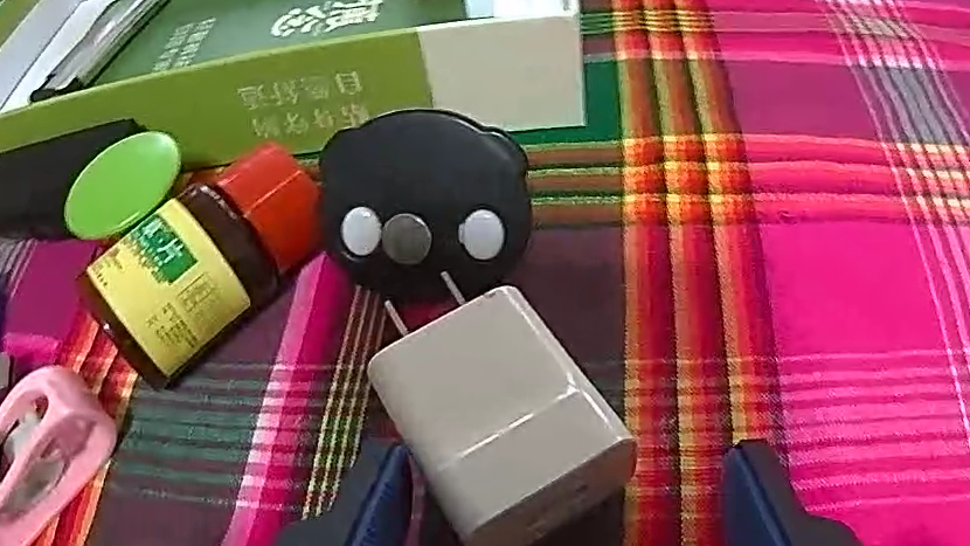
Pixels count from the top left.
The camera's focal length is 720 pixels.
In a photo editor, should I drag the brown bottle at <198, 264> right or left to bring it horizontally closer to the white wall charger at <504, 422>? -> right
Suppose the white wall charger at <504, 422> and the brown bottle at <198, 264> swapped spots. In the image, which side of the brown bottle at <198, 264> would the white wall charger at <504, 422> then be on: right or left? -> left
